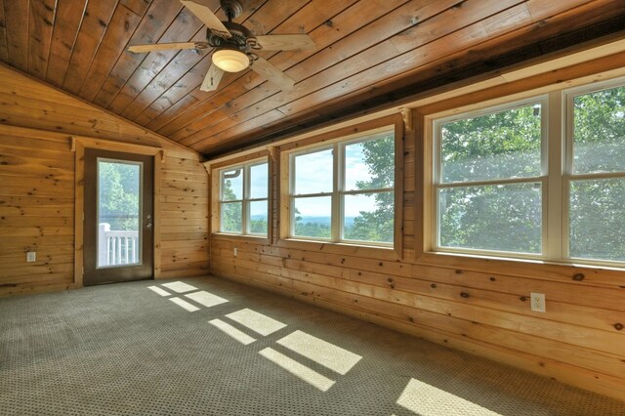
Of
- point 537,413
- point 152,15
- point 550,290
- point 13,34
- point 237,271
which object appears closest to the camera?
point 537,413

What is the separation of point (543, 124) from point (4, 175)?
5.57m

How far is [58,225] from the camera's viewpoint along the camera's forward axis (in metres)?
4.12

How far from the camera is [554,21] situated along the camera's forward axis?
1.82m

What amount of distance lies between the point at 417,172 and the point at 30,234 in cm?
468

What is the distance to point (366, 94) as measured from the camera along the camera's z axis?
2930mm

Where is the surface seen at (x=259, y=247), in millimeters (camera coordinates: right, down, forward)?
(-748, 556, 4367)

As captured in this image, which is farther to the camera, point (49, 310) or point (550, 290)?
point (49, 310)

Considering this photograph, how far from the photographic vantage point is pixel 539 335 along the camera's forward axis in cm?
203

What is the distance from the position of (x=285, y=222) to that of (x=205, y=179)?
2211 mm

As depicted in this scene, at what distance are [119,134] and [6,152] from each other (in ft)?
4.18

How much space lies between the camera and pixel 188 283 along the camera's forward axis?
181 inches

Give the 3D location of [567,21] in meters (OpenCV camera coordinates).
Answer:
(1.49, -1.08, 1.81)

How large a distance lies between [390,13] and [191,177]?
4274 millimetres

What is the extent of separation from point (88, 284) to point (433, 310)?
14.7 feet

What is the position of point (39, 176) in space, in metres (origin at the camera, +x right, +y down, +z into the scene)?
(-3.51, -0.41, 4.00)

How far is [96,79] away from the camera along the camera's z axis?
3672 millimetres

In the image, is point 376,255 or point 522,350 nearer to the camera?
point 522,350

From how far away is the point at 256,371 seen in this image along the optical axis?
2039 mm

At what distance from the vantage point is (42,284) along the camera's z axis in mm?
4004

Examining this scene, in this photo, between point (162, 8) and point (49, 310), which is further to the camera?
point (49, 310)

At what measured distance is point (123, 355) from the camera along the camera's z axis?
7.35 feet

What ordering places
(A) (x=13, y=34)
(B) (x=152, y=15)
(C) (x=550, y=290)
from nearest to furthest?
1. (C) (x=550, y=290)
2. (B) (x=152, y=15)
3. (A) (x=13, y=34)
